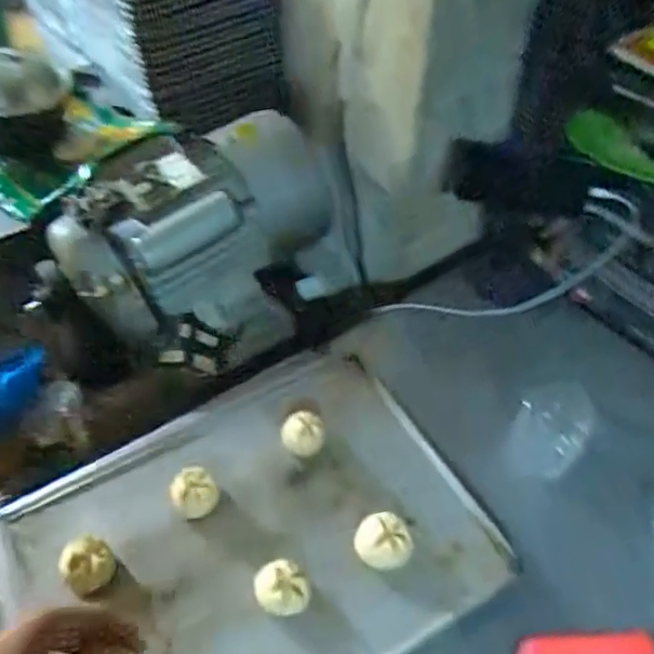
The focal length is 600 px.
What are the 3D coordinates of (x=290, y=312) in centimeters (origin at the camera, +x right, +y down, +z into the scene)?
(-5.8, -2.2, 96.2)

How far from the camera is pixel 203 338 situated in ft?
2.69

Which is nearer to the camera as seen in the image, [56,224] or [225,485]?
[225,485]

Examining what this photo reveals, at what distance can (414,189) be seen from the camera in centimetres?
94.0

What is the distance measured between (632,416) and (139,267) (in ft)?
2.41

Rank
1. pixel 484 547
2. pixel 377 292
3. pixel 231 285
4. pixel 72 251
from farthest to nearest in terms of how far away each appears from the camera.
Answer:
pixel 377 292 > pixel 231 285 > pixel 72 251 > pixel 484 547

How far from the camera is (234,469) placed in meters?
0.69

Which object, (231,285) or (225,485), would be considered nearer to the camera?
(225,485)

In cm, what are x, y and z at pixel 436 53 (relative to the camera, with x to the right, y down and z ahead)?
(15.2, -38.0, 83.6)

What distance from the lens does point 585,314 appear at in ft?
2.88

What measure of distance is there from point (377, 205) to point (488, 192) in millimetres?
169

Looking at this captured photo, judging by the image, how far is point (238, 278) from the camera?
2.860ft

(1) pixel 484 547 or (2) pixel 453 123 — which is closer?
(1) pixel 484 547

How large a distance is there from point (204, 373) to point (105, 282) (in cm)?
17.3

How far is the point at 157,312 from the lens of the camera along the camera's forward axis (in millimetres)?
773

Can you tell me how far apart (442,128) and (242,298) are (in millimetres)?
409

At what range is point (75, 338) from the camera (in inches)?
32.14

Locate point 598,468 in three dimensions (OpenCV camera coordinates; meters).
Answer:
(0.415, 0.216, 0.912)

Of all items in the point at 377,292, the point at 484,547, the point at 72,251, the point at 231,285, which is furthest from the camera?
the point at 377,292

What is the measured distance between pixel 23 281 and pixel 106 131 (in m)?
0.32

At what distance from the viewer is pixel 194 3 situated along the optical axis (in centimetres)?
95.7

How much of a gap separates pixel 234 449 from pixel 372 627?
0.800ft

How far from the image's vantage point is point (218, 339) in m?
0.83
